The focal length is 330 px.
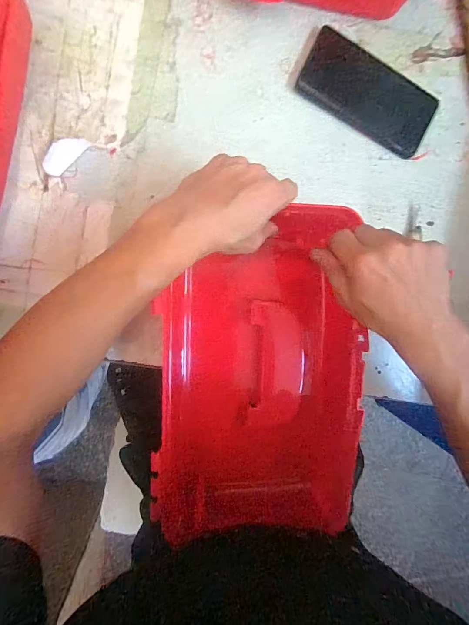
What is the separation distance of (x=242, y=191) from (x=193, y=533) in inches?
13.06

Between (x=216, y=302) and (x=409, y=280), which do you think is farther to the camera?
(x=216, y=302)

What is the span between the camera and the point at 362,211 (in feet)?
1.35

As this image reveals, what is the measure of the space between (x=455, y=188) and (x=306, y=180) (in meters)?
0.20

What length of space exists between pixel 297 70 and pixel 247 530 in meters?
0.51

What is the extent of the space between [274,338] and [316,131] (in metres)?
0.25

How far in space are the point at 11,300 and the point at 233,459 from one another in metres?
0.30

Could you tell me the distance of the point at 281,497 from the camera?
365 mm

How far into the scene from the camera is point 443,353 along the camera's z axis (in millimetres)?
272

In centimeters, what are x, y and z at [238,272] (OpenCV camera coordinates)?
(0.5, -4.7, 39.3)

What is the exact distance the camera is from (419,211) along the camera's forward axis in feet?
1.36

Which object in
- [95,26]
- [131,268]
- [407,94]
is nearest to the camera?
[131,268]

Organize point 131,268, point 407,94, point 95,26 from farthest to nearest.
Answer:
point 407,94 > point 95,26 > point 131,268

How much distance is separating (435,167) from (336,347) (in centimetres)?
25.9

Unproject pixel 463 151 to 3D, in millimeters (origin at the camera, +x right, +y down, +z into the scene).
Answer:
(287, -202, 418)

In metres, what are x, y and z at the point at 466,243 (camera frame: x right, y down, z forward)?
(0.303, -0.091, 0.436)

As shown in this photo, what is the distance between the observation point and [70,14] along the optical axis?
348mm

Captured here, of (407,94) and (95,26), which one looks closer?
(95,26)

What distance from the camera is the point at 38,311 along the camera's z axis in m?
0.26

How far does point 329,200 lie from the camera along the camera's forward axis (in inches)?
15.85

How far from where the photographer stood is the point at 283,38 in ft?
1.24

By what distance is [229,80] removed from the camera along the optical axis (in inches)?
14.79

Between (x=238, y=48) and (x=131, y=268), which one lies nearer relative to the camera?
(x=131, y=268)
